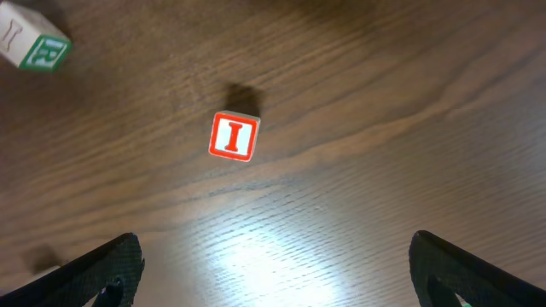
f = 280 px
3D dist the surface at column 512, row 130 to the surface at column 476, row 211: 2.7 inches.
the surface at column 198, row 251 depth value: 9.5 inches.
real distance the surface at column 470, row 92 to the surface at column 198, row 251: 10.0 inches.
